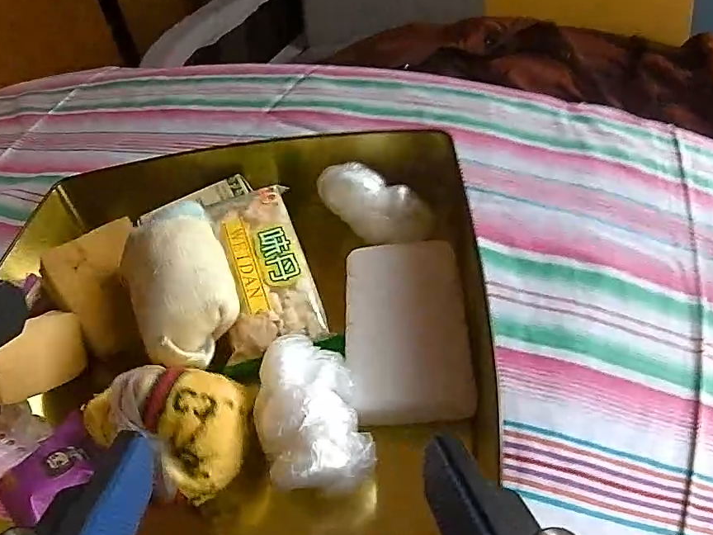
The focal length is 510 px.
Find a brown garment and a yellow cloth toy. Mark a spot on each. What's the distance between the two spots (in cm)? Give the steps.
Brown garment: pixel (639, 88), depth ≈ 51.8 cm
Yellow cloth toy: pixel (199, 412), depth ≈ 18.6 cm
Gap across the image ≈ 60.6 cm
Depth gap = 51.8 - 18.6 = 33.2 cm
Straight-line distance = sqrt(gap across the image^2 + depth gap^2) = sqrt(60.6^2 + 33.2^2) = 69.1 cm
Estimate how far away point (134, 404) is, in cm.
18.9
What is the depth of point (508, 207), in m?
0.292
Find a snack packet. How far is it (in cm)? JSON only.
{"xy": [277, 289], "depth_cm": 25.3}
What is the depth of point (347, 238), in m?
0.298
